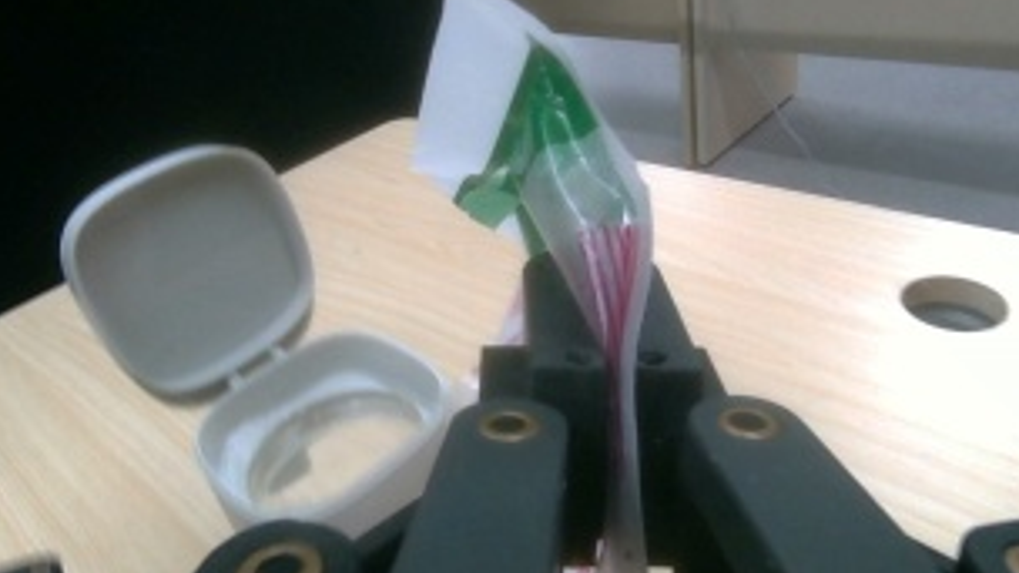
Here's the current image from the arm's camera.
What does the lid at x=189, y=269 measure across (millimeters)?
About 73 mm
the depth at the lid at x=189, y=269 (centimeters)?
About 24.2 cm
